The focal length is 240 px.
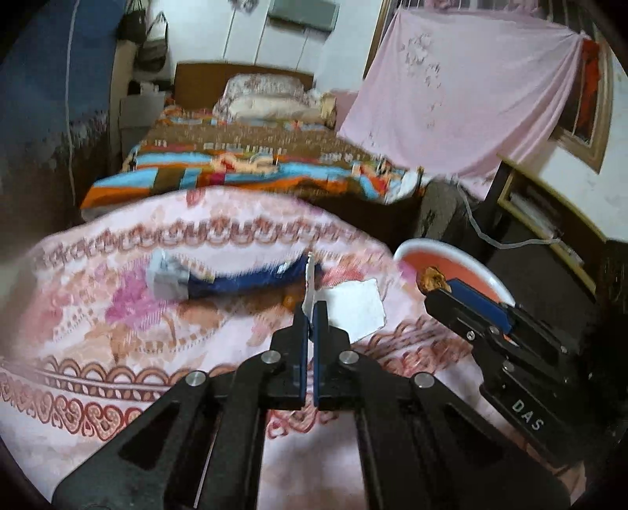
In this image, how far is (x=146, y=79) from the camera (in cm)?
142.7

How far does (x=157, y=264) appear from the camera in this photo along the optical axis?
15.4 cm

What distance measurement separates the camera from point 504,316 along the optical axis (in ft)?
0.366

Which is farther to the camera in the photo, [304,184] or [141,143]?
[141,143]

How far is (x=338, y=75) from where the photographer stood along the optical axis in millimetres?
1845

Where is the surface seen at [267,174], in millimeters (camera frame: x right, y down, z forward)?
(-128, -226, 689)

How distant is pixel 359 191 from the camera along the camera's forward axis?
74.4cm

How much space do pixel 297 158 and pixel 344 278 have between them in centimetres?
86.3

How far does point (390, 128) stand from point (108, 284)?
5.324 ft

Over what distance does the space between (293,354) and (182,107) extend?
2462 millimetres

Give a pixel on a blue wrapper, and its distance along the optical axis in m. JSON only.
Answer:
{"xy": [236, 280], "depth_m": 0.187}

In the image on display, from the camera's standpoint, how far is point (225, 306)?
176 millimetres

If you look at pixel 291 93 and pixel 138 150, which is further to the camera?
pixel 291 93

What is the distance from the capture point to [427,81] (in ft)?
3.468

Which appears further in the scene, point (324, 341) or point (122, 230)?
point (122, 230)

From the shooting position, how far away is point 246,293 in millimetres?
191

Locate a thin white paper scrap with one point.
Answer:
(355,310)

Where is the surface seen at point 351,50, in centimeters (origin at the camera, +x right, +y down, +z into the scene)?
(37.0, -179.5, 160.0)

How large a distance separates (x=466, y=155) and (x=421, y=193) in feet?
1.394
